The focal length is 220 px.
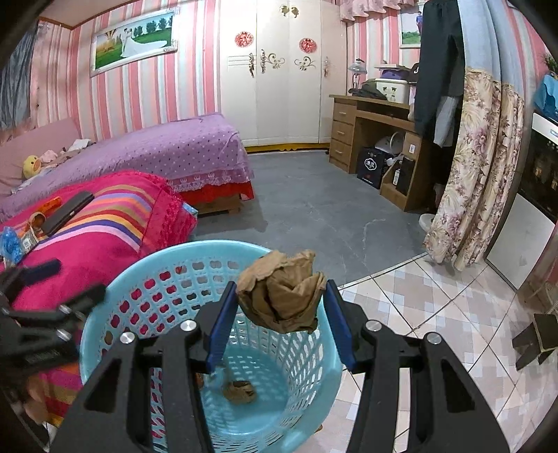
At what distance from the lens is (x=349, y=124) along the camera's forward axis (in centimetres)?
169.6

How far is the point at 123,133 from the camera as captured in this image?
2170mm

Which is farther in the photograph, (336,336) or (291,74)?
(291,74)

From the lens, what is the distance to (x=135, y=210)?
1.167ft

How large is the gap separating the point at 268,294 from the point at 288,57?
8.712 ft

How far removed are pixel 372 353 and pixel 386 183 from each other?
5.565 feet

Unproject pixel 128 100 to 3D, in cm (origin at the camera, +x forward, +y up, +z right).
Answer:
(195.2, 172.2, -202.3)

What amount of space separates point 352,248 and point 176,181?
951 millimetres

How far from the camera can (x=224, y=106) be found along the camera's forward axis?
2003mm

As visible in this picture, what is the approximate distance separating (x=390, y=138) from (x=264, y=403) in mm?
1871

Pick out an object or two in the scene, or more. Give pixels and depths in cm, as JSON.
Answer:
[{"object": "blue basket", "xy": [105, 314], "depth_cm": 15.7}]

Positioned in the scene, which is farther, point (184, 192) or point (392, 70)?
point (392, 70)

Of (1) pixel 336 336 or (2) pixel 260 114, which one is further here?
(2) pixel 260 114

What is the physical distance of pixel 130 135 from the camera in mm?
1589

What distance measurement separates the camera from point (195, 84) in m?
2.199

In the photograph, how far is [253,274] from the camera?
10.8 centimetres

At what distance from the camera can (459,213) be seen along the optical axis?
2.225ft

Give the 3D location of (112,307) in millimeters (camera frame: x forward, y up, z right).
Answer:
(171, -86, -184)
